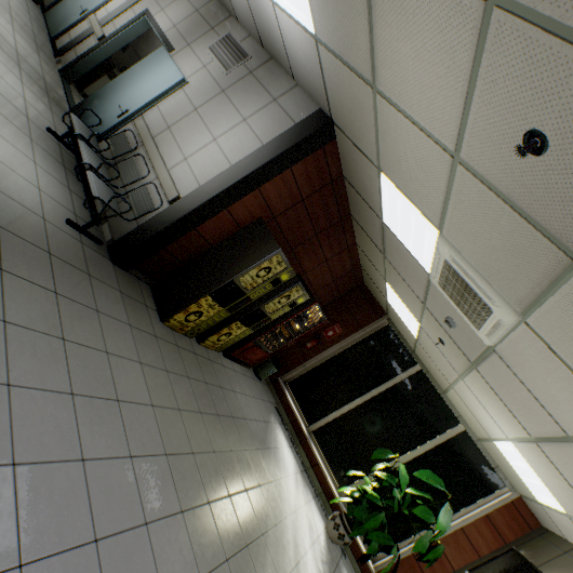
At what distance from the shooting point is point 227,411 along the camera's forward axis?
514 centimetres

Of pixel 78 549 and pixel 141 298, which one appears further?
pixel 141 298

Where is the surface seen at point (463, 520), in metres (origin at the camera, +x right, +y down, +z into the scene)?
(3.18, 4.24, 6.38)

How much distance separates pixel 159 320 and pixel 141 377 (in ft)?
4.26

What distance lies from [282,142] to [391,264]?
8.16 feet

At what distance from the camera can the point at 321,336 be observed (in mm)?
8442

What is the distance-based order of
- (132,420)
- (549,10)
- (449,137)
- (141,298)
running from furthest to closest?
1. (141,298)
2. (132,420)
3. (449,137)
4. (549,10)

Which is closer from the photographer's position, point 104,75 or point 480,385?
point 480,385

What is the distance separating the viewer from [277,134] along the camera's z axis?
445cm

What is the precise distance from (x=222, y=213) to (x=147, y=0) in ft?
18.9

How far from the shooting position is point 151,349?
407cm

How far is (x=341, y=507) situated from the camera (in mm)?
6866

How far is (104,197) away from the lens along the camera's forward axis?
4.05 metres

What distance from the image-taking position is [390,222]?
441cm

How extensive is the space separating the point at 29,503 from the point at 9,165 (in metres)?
3.25

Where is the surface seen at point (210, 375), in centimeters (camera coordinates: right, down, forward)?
(-119, 138, 530)

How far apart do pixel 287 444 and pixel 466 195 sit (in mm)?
6020

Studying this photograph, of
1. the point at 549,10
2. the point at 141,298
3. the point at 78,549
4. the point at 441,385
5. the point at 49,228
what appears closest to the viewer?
the point at 549,10

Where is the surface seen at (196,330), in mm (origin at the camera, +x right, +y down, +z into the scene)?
(-1387, 670, 5210)

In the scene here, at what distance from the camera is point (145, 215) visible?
4.55 m

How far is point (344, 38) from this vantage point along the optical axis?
9.56 feet

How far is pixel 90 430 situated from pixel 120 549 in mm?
814
